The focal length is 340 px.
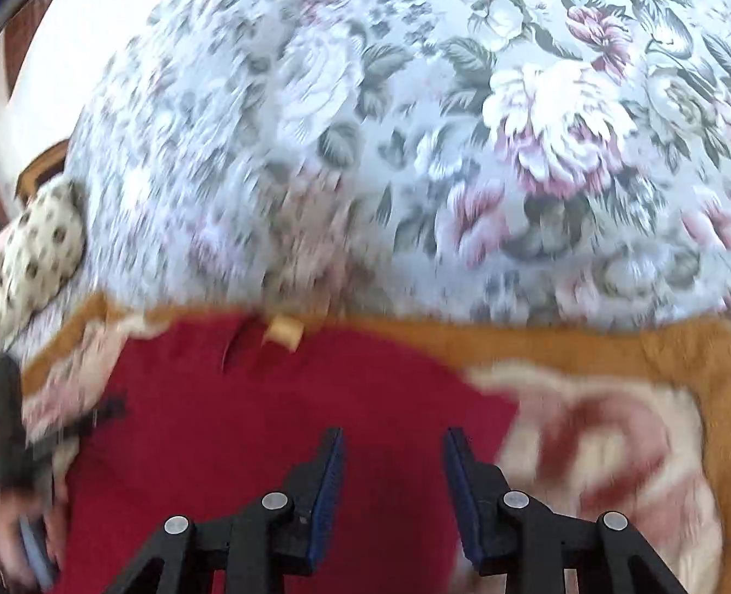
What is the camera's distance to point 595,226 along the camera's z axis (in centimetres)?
20.2

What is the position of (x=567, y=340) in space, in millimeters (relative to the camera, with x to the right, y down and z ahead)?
(155, 29, 224)

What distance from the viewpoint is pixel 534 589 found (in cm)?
3.8

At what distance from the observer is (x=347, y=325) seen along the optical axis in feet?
1.026

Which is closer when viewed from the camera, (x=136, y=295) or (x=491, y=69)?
(x=491, y=69)

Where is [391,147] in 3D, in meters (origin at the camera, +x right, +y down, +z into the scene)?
(0.020, -0.128, 0.266)

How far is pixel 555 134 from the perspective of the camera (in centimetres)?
20.4

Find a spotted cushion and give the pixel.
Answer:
(22,259)

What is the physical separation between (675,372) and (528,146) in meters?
0.198

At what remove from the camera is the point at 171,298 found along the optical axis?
0.463 metres

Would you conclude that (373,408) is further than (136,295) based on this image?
No

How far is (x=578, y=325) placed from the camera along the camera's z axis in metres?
0.230

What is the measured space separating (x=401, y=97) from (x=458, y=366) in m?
0.229

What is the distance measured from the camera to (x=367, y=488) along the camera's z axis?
0.520 ft

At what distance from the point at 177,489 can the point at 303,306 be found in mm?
217

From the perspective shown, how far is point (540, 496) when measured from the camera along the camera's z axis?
0.132 m

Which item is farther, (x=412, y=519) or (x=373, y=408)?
(x=373, y=408)

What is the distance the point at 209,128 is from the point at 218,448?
0.367 metres
